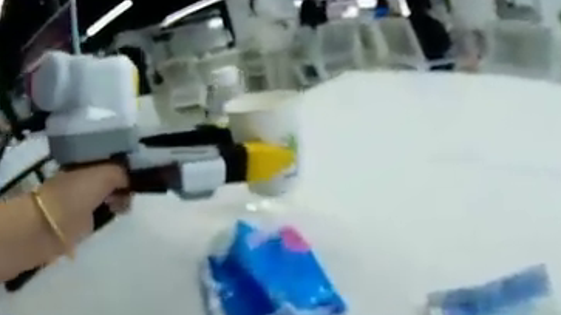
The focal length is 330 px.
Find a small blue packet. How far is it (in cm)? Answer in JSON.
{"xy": [269, 295], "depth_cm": 23.0}
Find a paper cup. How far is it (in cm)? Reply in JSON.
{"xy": [260, 118], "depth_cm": 24.9}
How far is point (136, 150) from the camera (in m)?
0.21
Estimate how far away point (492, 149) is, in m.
0.40
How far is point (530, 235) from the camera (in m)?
0.24
